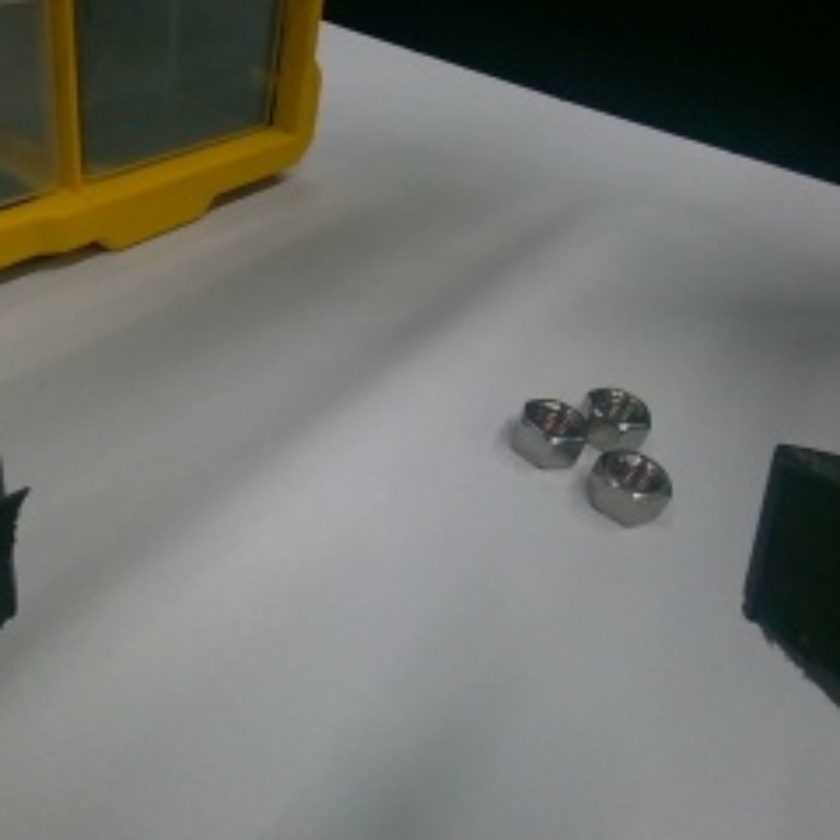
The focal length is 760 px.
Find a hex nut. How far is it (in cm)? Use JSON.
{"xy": [614, 407], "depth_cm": 24.9}
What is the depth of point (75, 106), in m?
0.27
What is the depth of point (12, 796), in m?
0.15
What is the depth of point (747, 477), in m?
0.26
